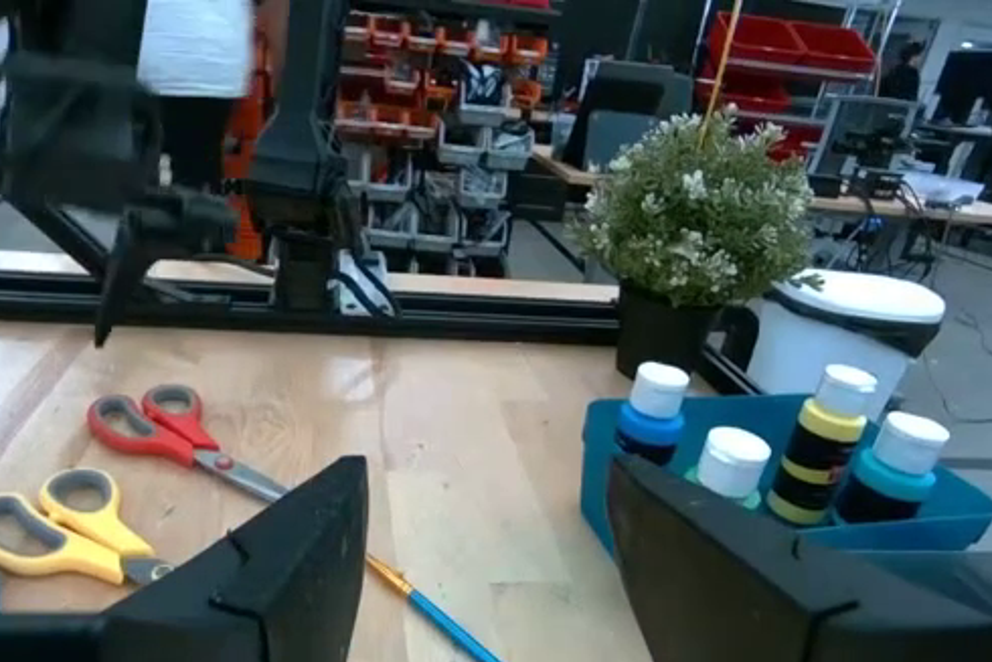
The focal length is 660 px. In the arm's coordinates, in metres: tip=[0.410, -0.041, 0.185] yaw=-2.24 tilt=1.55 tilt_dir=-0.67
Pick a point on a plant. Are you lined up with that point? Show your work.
Plant: at (695, 231)
Where the gripper would land if lowered vertically: below the image
Offset right in the image ≈ 0.188 m
Offset up in the image ≈ 0.380 m
Image right, in the arm's axes = (cos(yaw), sin(yaw)) = (cos(-2.24), sin(-2.24)) = (-0.620, -0.784)
Image up, in the arm's axes = (-sin(yaw), cos(yaw)) = (0.784, -0.620)
Move = offset right × image right + offset up × image up = 0.188 × (-0.620, -0.784) + 0.380 × (0.784, -0.620) = (0.181, -0.383) m
Goal = tip + move = (0.410, -0.041) + (0.181, -0.383) = (0.591, -0.424) m
Length of the move = √(0.181² + (-0.383)²) = 0.424 m
Lined up (within 0.02 m)? 0.424 ≥ 0.02, so no
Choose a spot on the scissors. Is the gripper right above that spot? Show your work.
Scissors: at (92, 545)
Where the gripper would land if lowered vertically: below the image
Offset right in the image ≈ -0.161 m
Offset up in the image ≈ 0.174 m
Image right, in the arm's axes = (cos(yaw), sin(yaw)) = (cos(-2.24), sin(-2.24)) = (-0.620, -0.784)
Image up, in the arm's axes = (-sin(yaw), cos(yaw)) = (0.784, -0.620)
Move = offset right × image right + offset up × image up = -0.161 × (-0.620, -0.784) + 0.174 × (0.784, -0.620) = (0.236, 0.018) m
Goal = tip + move = (0.410, -0.041) + (0.236, 0.018) = (0.646, -0.023) m
Length of the move = √(0.236² + 0.018²) = 0.237 m
Lined up (within 0.02 m)? 0.237 ≥ 0.02, so no
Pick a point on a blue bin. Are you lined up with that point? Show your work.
Blue bin: at (948, 527)
Where the gripper would land if lowered vertically: below the image
Offset right in the image ≈ 0.260 m
Offset up in the image ≈ 0.175 m
Image right, in the arm's axes = (cos(yaw), sin(yaw)) = (cos(-2.24), sin(-2.24)) = (-0.620, -0.784)
Image up, in the arm's axes = (-sin(yaw), cos(yaw)) = (0.784, -0.620)
Move = offset right × image right + offset up × image up = 0.260 × (-0.620, -0.784) + 0.175 × (0.784, -0.620) = (-0.024, -0.312) m
Goal = tip + move = (0.410, -0.041) + (-0.024, -0.312) = (0.386, -0.353) m
Length of the move = √((-0.024)² + (-0.312)²) = 0.313 m
Lined up (within 0.02 m)? 0.313 ≥ 0.02, so no
